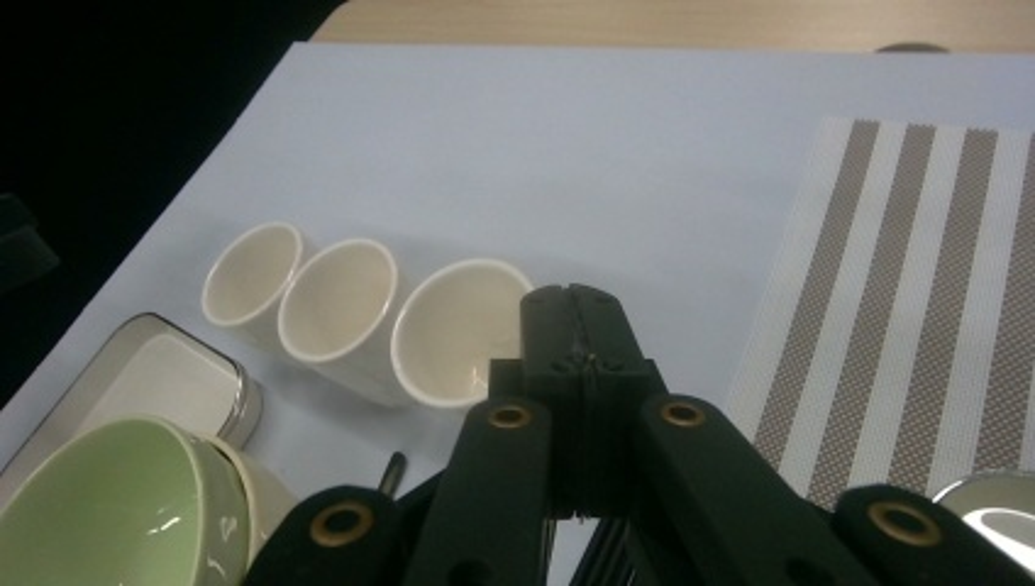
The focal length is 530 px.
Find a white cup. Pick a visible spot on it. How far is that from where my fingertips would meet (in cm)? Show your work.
Where the fingertips would meet: pixel (559, 325), depth ≈ 11.2 cm
White cup: pixel (340, 303), depth ≈ 26.6 cm
Ahead = object depth − fingertip depth = 26.6 − 11.2 = 15.4 cm
Right of the fingertips ≈ -9.8 cm
Down from the fingertips ≈ -0.2 cm
Distance = √(ahead² + right² + down²) = √(15.4² + (-9.8)² + (-0.2)²) = 18.3 cm
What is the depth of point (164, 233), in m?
0.451
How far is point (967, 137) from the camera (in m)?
0.240
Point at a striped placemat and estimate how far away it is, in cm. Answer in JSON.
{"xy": [882, 396], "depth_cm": 20.3}
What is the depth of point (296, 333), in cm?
24.2
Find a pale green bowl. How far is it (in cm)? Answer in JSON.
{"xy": [128, 513], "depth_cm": 23.7}
